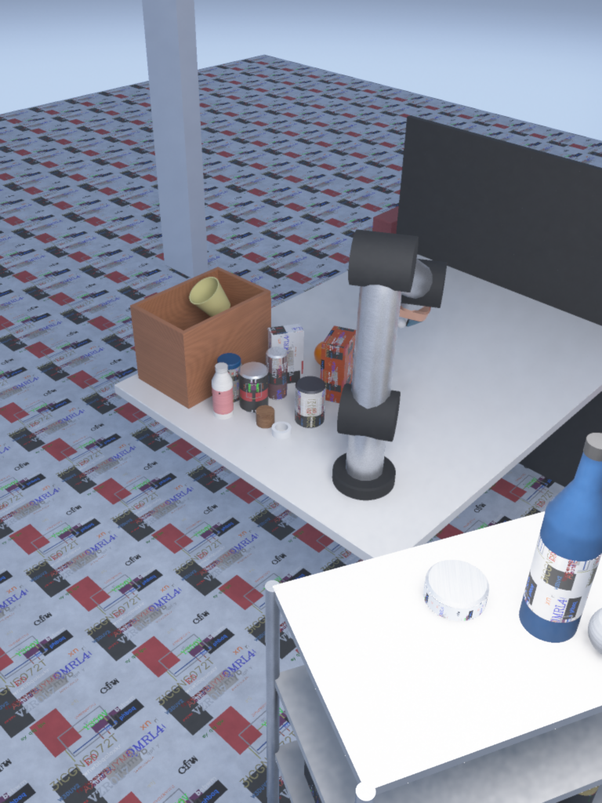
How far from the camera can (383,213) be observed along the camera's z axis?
11.197ft

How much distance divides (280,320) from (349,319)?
20.8 centimetres

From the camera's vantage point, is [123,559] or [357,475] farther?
[123,559]

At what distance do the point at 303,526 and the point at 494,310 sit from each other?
900 millimetres

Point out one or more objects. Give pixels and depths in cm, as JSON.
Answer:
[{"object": "box", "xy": [337, 361], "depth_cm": 203.4}]

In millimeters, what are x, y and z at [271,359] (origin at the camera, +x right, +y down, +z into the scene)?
(-73, -104, 2039)

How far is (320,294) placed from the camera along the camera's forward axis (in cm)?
258.0

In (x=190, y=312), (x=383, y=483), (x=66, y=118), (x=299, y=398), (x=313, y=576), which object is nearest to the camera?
(x=313, y=576)

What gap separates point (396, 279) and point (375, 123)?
488.4 cm

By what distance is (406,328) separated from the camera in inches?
95.15

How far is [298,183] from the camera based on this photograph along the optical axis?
5055 millimetres

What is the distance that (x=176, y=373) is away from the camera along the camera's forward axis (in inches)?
80.34

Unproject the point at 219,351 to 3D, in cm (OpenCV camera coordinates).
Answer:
(-20.5, -12.6, 207.4)

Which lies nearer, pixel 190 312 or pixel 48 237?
pixel 190 312

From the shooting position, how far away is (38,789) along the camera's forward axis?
6.267 ft

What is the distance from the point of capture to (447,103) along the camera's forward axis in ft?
21.327

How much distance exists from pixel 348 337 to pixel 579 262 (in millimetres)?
829

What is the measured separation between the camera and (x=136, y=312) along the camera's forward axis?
204.5cm
